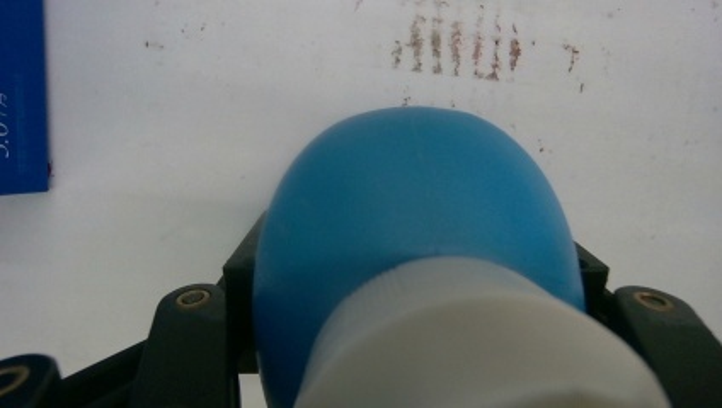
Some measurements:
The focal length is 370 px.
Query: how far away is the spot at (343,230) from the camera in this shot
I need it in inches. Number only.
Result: 3.2
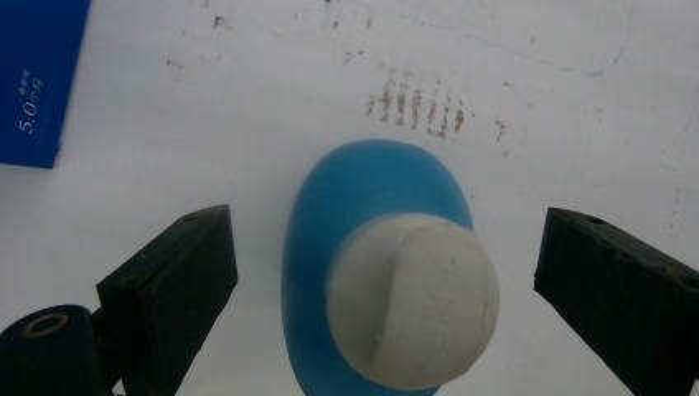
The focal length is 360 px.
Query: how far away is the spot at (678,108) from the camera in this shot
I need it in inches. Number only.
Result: 11.2
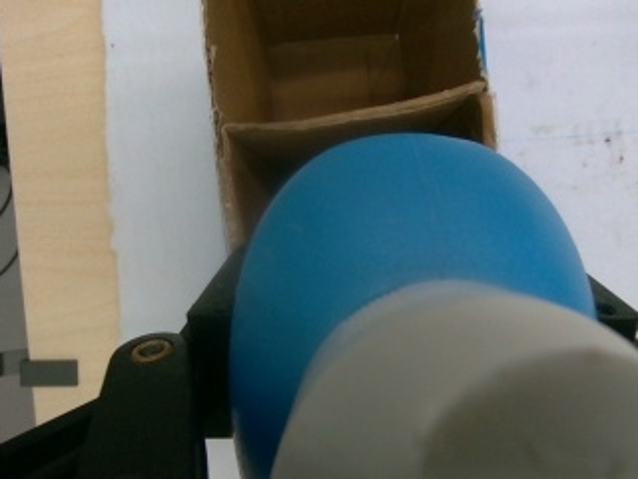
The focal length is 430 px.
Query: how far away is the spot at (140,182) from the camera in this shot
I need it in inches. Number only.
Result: 13.2
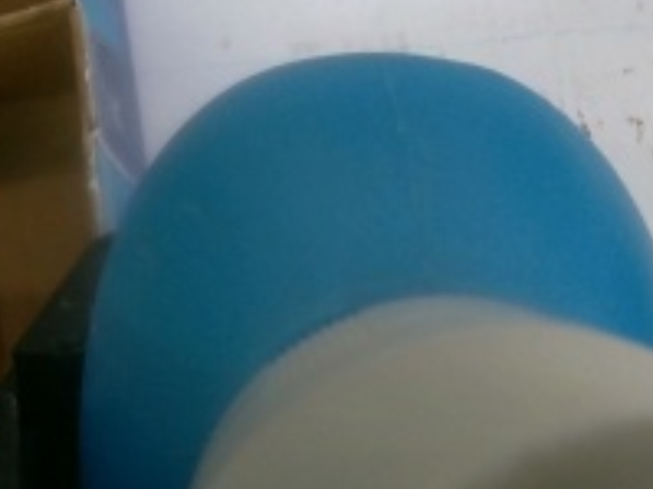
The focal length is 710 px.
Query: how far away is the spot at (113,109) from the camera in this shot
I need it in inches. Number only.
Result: 11.3
